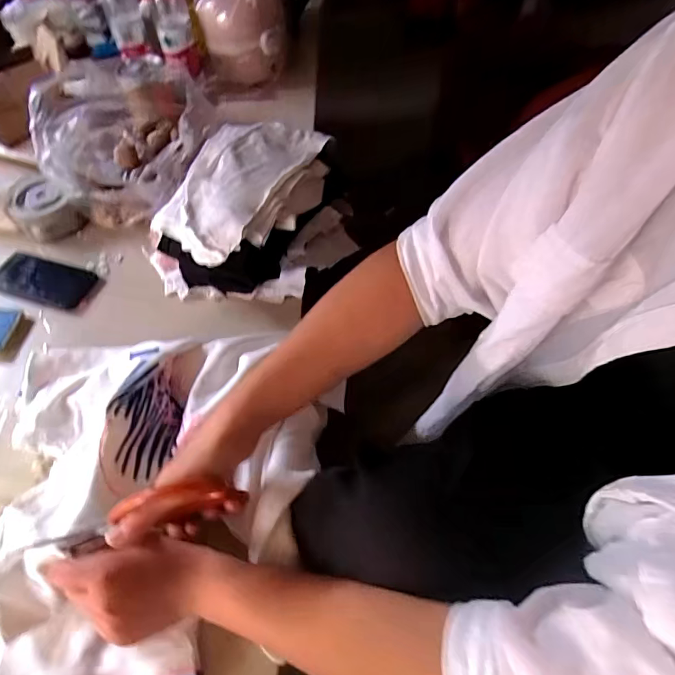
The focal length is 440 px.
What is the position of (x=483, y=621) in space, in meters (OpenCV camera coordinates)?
(0.091, 0.182, 0.290)

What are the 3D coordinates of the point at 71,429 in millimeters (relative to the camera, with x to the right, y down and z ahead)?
(-302, 103, 472)

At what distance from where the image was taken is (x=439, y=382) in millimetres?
1000

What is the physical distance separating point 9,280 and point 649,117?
70.5 cm

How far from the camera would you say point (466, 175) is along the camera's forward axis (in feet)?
1.110

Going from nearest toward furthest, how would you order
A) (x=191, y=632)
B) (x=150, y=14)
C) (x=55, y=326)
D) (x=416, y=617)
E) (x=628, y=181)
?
(x=628, y=181)
(x=416, y=617)
(x=191, y=632)
(x=55, y=326)
(x=150, y=14)

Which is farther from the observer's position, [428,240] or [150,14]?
[150,14]

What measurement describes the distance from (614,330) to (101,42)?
3.853ft

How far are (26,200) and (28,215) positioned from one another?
0.041 meters

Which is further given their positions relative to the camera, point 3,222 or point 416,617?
point 3,222

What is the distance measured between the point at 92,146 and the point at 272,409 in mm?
663

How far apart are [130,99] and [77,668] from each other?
77.1cm

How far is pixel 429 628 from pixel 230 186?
0.493 m

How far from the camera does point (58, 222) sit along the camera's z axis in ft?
2.062

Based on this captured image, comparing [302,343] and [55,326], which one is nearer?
[302,343]

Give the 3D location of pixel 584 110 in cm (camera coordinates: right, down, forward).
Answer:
(13.3, -12.4, 26.2)

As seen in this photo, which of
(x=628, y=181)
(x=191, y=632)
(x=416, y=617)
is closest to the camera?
(x=628, y=181)

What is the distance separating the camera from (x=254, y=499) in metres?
0.415

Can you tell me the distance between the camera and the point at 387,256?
1.295 ft

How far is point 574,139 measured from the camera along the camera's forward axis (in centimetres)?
26.6

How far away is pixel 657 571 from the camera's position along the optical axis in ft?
0.700

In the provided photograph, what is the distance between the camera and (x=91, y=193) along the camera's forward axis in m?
0.590

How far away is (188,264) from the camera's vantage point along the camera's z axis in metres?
0.538
